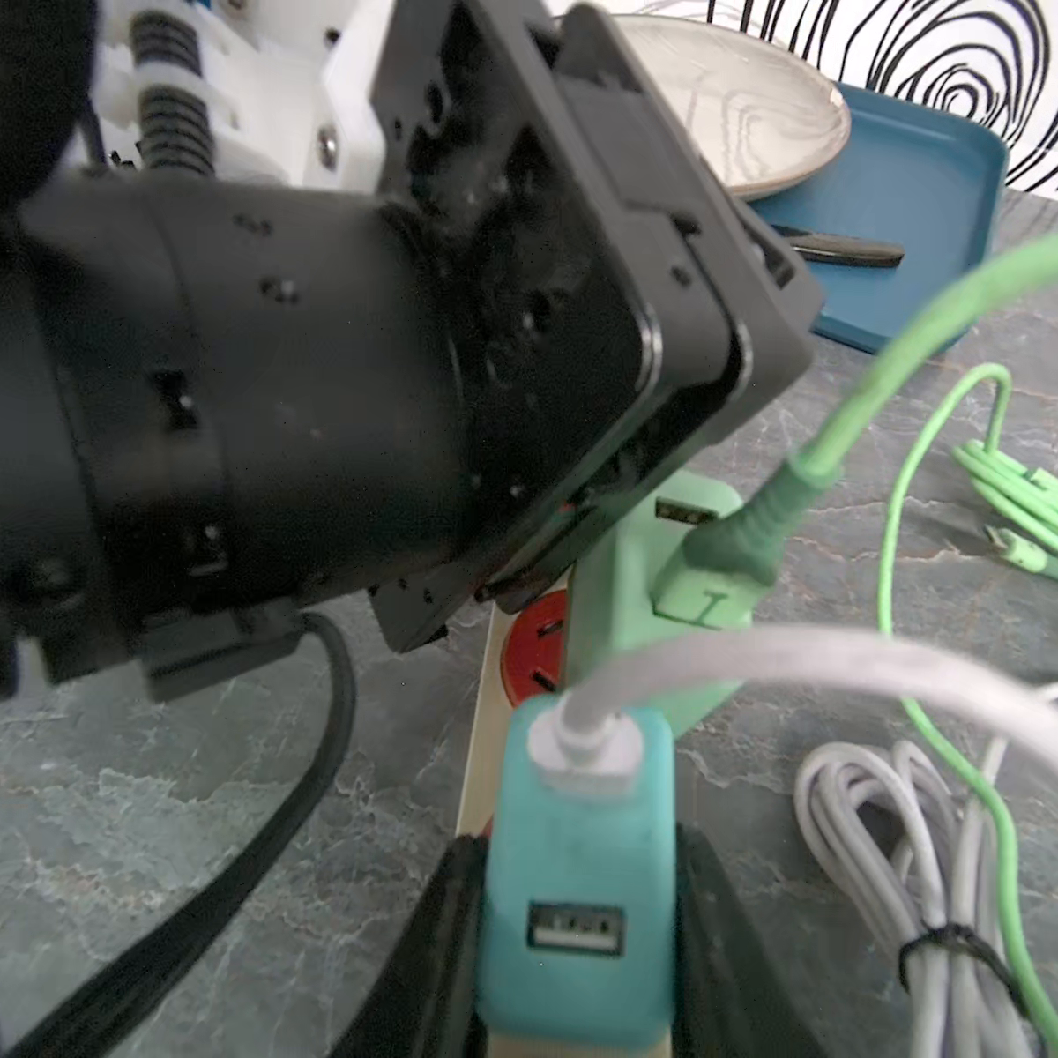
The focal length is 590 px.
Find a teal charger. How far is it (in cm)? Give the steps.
Location: (577, 909)
Edge pixels: (487, 865), (674, 879)
Size in the image = sqrt((674 - 487)^2 + (879 - 865)^2) = 188 px
Physical size ≈ 2.4 cm
Distance from the camera = focal length * physical size / size in the image = 590 * 2.4 / 188 = 7.5 cm
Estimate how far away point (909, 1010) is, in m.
0.14
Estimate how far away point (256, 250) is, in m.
0.07
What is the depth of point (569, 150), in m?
0.06
